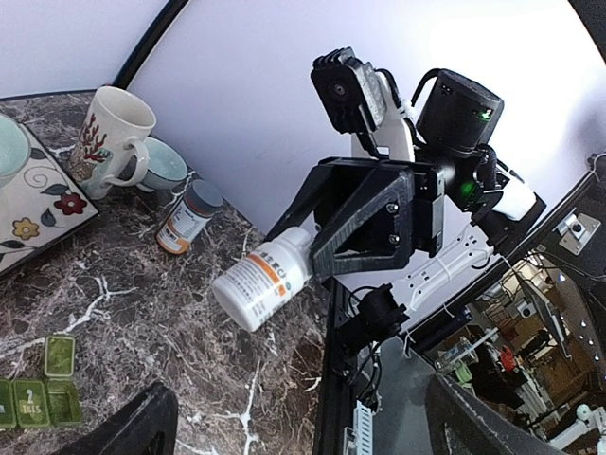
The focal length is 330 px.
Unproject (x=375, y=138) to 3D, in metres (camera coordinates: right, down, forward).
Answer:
(0.055, -0.062, 0.214)

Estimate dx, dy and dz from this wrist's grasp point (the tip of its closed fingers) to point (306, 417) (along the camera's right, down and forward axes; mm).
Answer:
(14, 214, 318)

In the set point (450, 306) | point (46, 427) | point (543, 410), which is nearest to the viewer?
point (46, 427)

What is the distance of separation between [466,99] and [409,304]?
391 mm

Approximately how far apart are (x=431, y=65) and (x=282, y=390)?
67.2 cm

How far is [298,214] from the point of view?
201 millimetres

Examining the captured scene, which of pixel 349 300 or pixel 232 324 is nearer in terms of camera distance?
pixel 232 324

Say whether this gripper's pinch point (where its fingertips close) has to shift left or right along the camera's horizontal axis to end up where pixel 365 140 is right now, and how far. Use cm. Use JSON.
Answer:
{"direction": "right", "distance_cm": 4.5}

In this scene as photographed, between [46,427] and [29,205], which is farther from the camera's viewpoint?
[29,205]

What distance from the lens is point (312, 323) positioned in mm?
599

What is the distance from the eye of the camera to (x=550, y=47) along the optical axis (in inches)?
20.06

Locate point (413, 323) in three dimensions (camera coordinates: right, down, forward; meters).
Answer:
(0.329, 0.264, 0.839)

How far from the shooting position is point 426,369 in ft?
2.705

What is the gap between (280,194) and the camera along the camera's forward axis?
0.743m

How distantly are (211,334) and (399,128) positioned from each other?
1.118ft

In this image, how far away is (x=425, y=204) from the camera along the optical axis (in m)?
0.197

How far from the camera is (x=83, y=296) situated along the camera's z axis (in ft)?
0.984

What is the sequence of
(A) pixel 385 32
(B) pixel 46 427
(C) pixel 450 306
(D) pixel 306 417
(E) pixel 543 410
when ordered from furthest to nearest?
(E) pixel 543 410, (C) pixel 450 306, (A) pixel 385 32, (D) pixel 306 417, (B) pixel 46 427

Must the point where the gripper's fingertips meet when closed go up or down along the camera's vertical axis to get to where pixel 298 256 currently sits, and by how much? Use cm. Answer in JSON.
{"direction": "up", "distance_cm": 4.0}

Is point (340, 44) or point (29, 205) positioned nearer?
point (29, 205)

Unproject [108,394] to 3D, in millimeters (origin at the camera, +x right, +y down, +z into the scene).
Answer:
(-178, 158, 247)

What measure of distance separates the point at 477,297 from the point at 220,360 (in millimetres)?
686

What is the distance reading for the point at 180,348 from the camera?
0.354m

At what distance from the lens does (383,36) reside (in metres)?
0.586

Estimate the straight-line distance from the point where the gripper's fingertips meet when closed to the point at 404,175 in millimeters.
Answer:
141

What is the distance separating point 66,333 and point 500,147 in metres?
0.839

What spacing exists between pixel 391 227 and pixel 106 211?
0.391 metres
